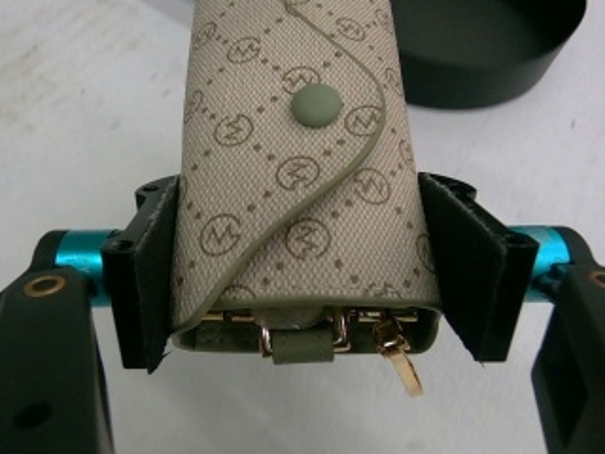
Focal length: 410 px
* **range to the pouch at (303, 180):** 92 millimetres
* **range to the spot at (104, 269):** 72 millimetres
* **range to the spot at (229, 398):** 141 millimetres
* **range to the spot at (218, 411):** 139 millimetres
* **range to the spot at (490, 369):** 157 millimetres
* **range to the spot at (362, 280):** 88 millimetres
